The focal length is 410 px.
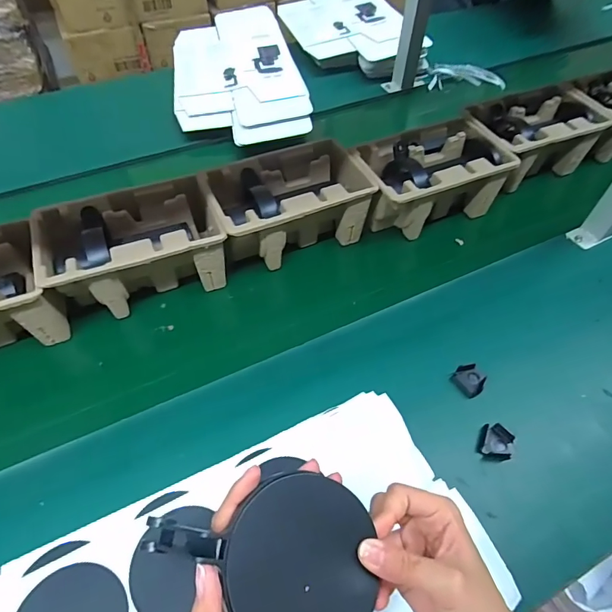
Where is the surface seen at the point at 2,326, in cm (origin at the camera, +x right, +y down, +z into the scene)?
(-39.3, 2.7, 53.6)

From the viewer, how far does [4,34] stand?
142.9cm

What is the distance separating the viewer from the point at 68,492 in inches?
17.61

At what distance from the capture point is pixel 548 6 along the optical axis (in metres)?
1.288

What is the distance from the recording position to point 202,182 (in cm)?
58.2

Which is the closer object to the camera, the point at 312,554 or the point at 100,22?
the point at 312,554

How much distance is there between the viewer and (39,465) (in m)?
0.449

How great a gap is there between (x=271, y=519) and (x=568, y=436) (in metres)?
0.388

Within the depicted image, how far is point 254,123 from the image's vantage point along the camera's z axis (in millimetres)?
818

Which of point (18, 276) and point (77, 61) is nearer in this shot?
point (18, 276)

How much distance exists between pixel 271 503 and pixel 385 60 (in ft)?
3.283

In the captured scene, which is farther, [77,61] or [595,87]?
[77,61]

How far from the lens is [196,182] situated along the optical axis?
1.963 ft

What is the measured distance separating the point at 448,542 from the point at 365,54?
1.022m

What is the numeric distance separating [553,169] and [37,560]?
974 millimetres

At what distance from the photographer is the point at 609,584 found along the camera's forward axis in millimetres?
697

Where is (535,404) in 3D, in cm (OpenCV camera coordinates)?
(27.5, 11.8, 49.6)

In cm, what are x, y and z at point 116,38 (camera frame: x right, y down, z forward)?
(-67.9, -96.1, 148.6)

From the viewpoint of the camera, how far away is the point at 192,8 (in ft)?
4.972

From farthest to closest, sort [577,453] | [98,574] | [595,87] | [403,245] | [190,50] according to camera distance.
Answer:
1. [190,50]
2. [595,87]
3. [403,245]
4. [577,453]
5. [98,574]

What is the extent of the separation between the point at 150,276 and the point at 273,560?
0.431 m

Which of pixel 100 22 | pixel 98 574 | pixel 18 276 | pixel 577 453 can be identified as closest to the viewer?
pixel 98 574

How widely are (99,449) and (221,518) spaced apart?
27.9 centimetres
